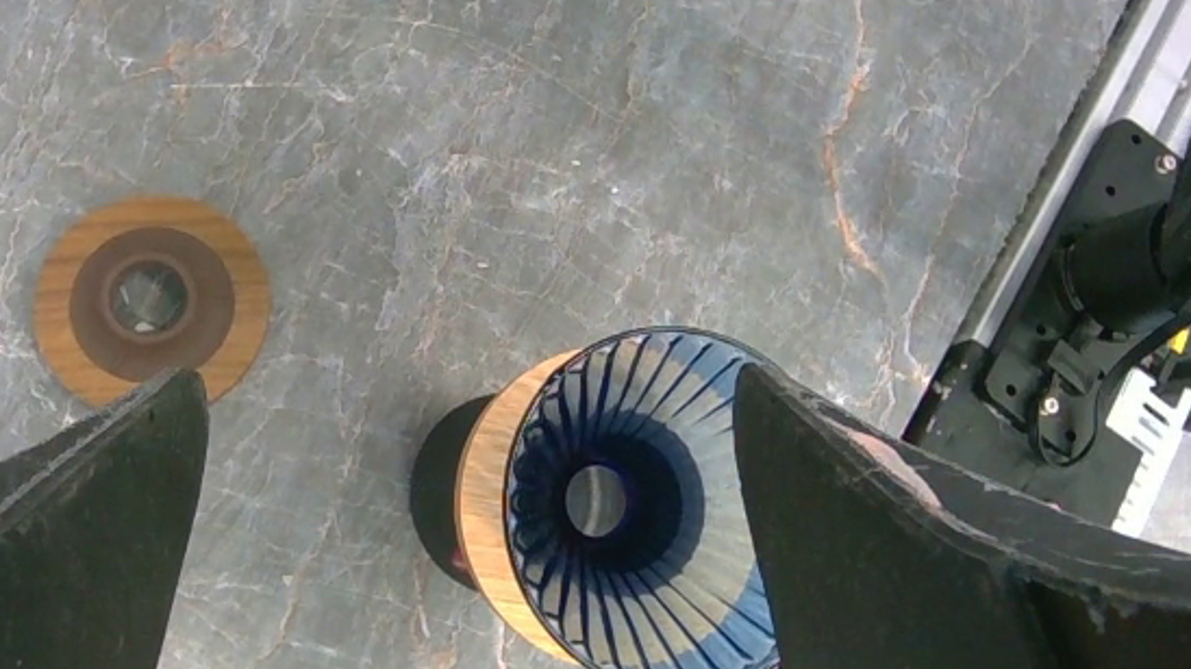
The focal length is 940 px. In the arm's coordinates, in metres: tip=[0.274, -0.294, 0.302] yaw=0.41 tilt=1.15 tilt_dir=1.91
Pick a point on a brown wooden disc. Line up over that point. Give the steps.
Brown wooden disc: pixel (172, 240)
Going straight down, the gripper lands at: (368, 478)
Gap right in the image ≈ -0.090 m
Gap up in the image ≈ 0.102 m
Image right, in the arm's axes = (cos(yaw), sin(yaw)) = (cos(0.41), sin(0.41)) = (0.917, 0.399)
Image up, in the arm's axes = (-sin(yaw), cos(yaw)) = (-0.399, 0.917)
Move = gap right · image right + gap up · image up = -0.090 · (0.917, 0.399) + 0.102 · (-0.399, 0.917) = (-0.123, 0.058) m
New position = tip + move = (0.274, -0.294) + (-0.123, 0.058) = (0.151, -0.236) m
Distance to move = √((-0.123)² + 0.058²) = 0.136 m
Already lined up (within 0.02 m)? 0.136 ≥ 0.02, so no
